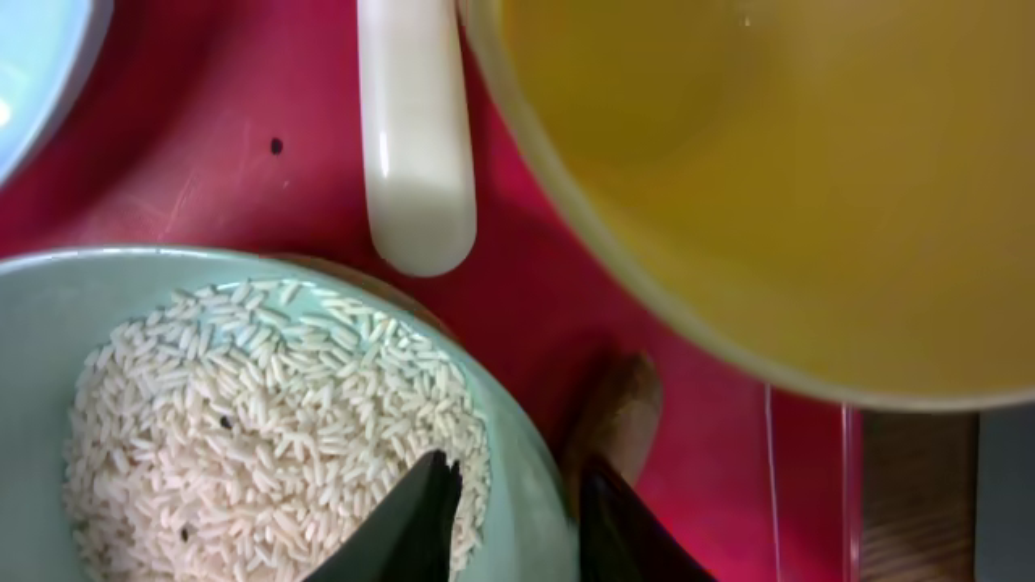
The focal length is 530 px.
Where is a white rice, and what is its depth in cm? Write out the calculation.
Position in the image: (256, 417)
Edge pixels: (73, 431), (484, 431)
Size in pixels = 484 - 73 = 411 px
Real size ~ 8.4 cm
Distance from the camera = focal length * real size / size in pixels = 530 * 8.4 / 411 = 10.8 cm
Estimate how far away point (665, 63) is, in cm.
10.7
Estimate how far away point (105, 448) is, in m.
0.108
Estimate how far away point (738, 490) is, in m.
0.149
